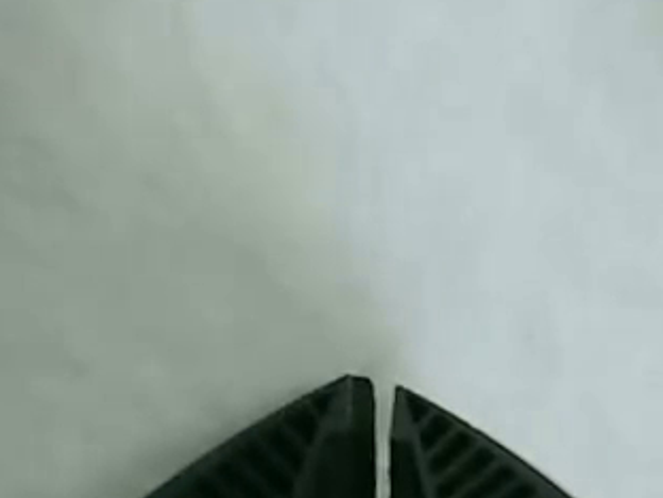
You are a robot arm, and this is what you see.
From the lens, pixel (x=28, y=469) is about 12.7 centimeters away.
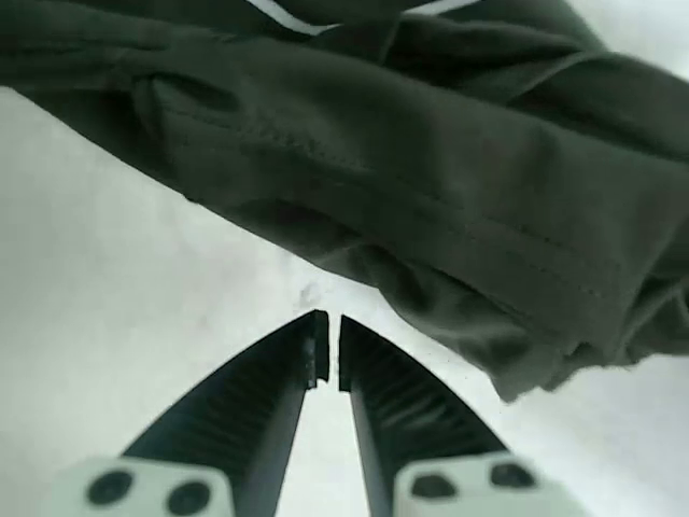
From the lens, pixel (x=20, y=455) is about 18.6 centimeters away.
